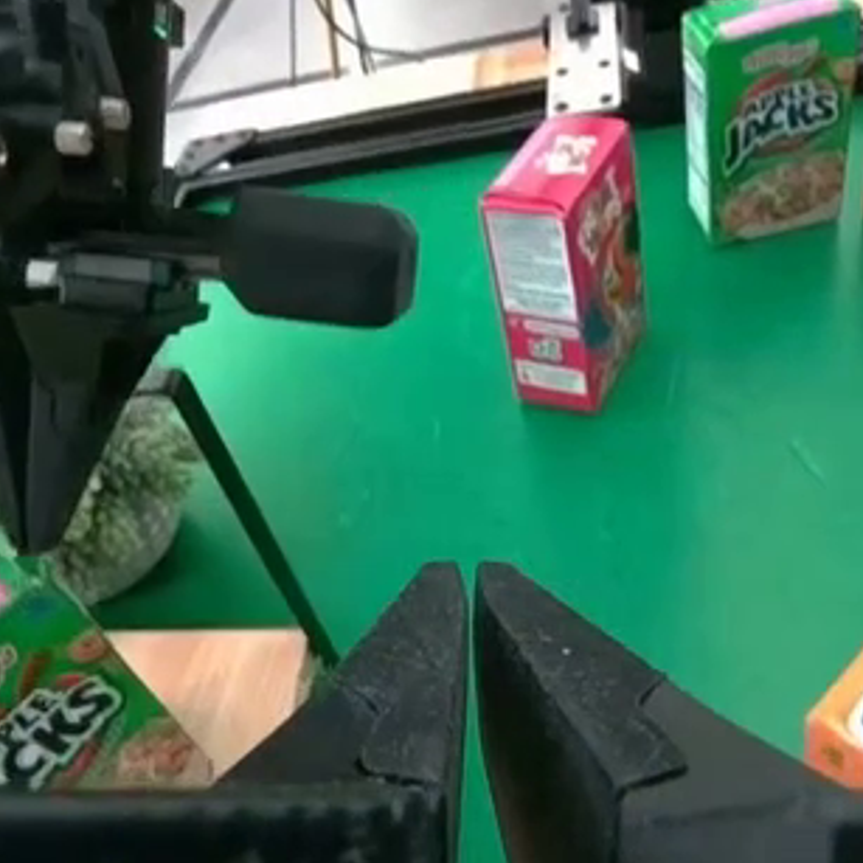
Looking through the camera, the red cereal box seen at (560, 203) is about 371 mm away.
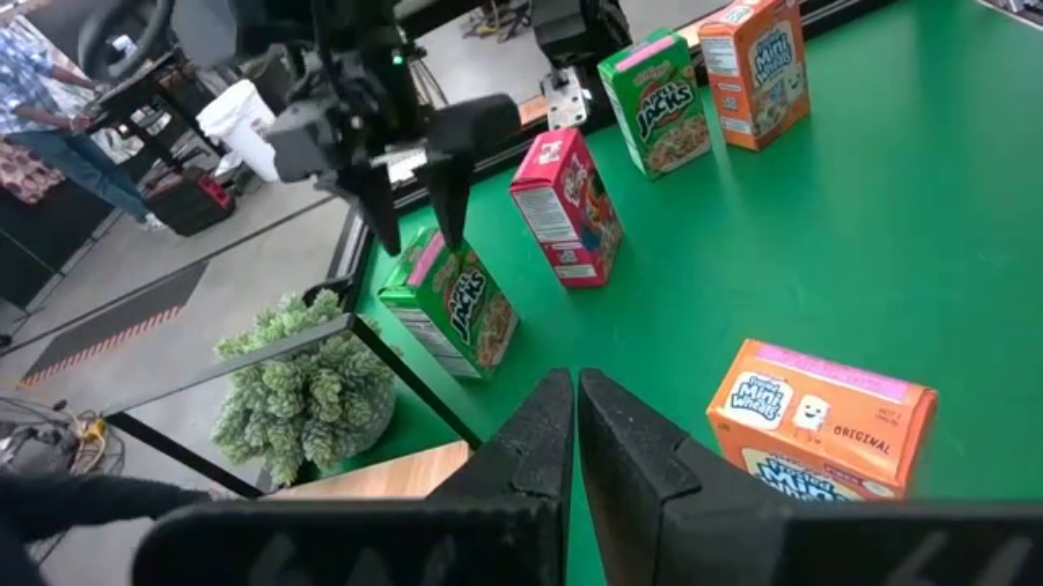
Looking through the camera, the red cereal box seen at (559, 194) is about 405 mm away.
